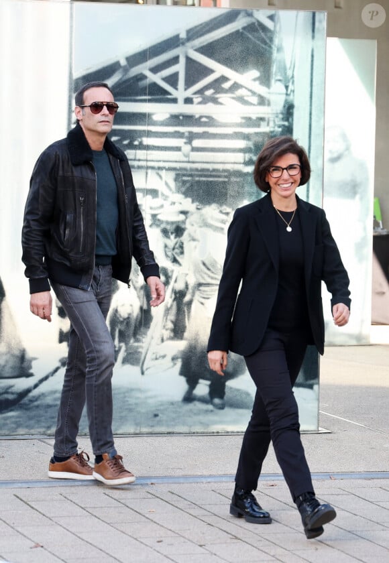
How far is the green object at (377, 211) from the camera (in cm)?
2226.7
